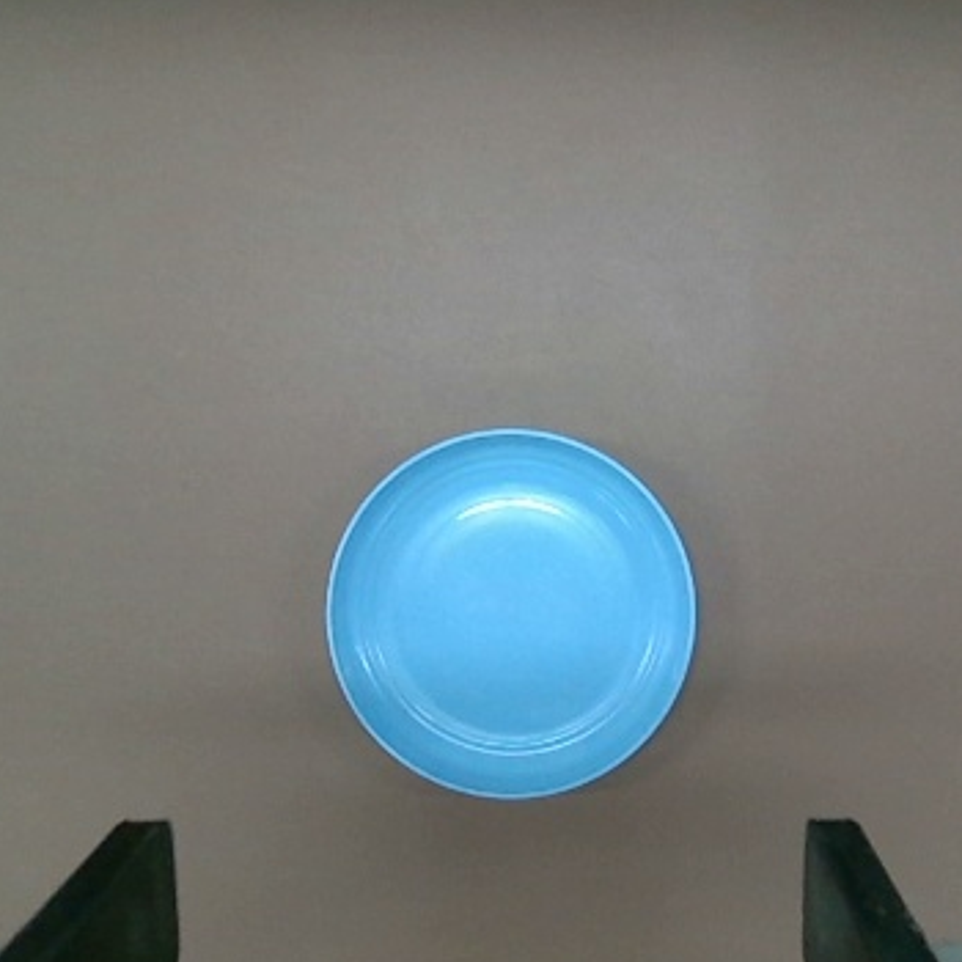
Need depth of the blue plate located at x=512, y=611 from the camera. Measure in centimetres. Answer: 58.6 centimetres
Is the arm lined up on the blue plate, give or take 3 centimetres? Answer: no
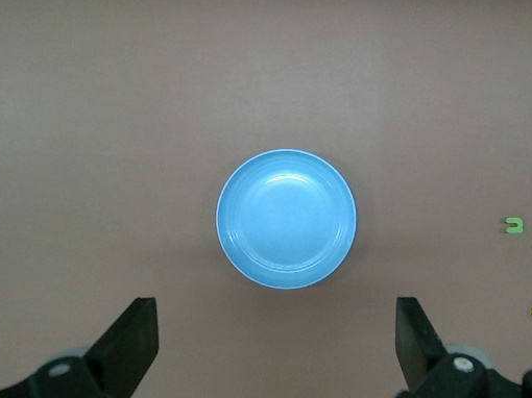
Need depth of the blue plate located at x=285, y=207 from the camera. Measure in centimetres. Answer: 58.7 centimetres
Is the arm lined up on the blue plate, give or take 2 centimetres? Answer: no
